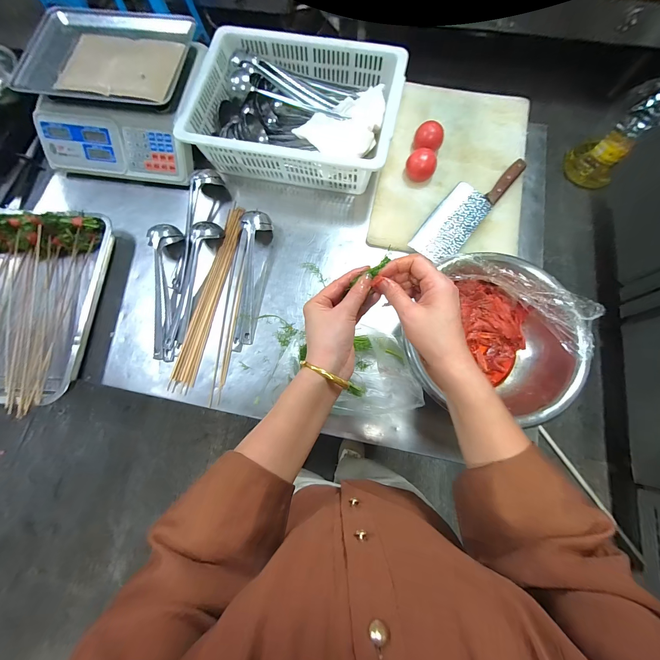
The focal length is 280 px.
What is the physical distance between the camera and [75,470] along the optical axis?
1.251 meters

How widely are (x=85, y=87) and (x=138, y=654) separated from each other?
2.905 feet

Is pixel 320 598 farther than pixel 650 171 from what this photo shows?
No

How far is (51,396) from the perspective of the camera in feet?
1.658

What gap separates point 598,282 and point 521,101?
1170 mm

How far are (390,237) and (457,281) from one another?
0.550ft

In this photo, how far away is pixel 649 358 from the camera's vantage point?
106.7cm

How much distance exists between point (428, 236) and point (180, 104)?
0.572m

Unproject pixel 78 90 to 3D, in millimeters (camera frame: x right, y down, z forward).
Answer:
(-513, -487, 578)

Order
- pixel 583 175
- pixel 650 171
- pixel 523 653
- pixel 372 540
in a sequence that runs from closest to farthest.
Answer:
pixel 523 653, pixel 372 540, pixel 650 171, pixel 583 175

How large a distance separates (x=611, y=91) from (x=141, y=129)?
2.388 m

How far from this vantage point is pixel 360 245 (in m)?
0.607

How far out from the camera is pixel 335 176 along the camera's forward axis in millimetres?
591

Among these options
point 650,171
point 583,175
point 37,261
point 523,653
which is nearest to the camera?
point 523,653

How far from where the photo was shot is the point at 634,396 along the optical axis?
108.7 centimetres

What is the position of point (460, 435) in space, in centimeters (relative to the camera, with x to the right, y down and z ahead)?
(14.0, 11.3, 30.5)

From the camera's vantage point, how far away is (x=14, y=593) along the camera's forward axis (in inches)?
44.21

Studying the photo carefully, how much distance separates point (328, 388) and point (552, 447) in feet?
4.520

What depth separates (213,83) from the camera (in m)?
0.617

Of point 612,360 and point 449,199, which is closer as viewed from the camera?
point 449,199

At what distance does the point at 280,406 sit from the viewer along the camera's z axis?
0.948 feet

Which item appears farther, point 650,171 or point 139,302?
point 650,171

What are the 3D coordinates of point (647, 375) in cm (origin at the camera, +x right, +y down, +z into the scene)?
(118.5, 17.1, 105.8)
